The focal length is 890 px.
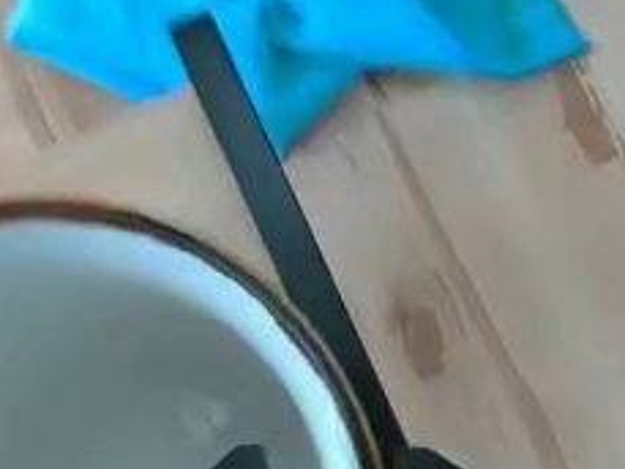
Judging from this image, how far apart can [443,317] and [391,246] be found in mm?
38

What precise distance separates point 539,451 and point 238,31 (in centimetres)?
21.7

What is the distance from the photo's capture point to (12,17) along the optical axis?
40.9 centimetres

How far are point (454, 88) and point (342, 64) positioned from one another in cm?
5.1

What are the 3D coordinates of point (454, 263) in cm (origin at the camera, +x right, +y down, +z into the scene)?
(6.1, 1.3, 38.6)

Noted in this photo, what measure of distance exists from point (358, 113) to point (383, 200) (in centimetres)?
4.0

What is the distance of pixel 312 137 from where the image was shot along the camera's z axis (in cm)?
39.7

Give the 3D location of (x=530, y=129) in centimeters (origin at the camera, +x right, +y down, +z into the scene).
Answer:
(9.4, -4.4, 39.6)

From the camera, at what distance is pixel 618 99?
398mm

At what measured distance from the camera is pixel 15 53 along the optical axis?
40.6 centimetres

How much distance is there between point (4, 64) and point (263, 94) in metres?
0.12

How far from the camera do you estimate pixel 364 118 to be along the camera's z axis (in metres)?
0.40

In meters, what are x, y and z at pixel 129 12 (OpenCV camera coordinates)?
(-0.081, -0.097, 0.398)

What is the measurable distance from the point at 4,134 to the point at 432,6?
0.20 meters

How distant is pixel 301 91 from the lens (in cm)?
38.5

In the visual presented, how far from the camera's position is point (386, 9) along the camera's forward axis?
38.3 centimetres

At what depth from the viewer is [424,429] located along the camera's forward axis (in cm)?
37.2

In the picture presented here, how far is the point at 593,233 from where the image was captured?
1.271 feet
